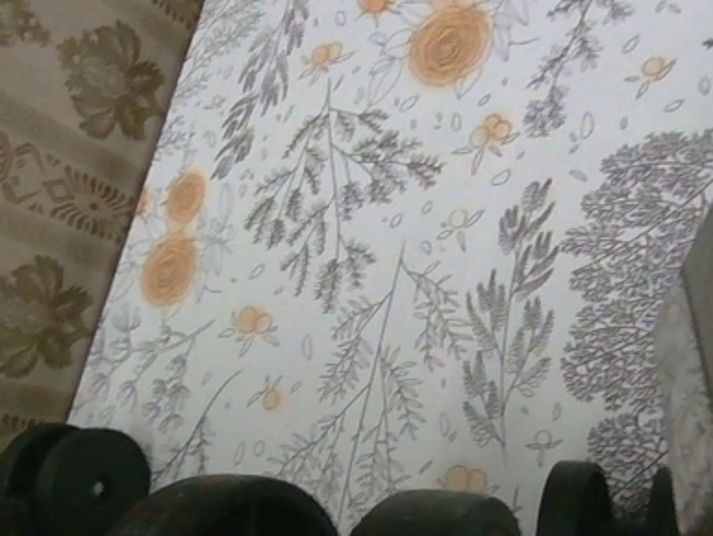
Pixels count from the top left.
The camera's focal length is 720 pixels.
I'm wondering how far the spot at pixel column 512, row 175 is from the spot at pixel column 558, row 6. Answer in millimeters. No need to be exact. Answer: 77 millimetres
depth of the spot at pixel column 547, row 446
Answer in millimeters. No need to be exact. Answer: 259 millimetres
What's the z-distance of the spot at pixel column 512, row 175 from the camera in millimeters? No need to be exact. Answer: 300 millimetres
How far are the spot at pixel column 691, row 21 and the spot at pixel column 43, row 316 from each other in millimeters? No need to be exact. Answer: 347 millimetres
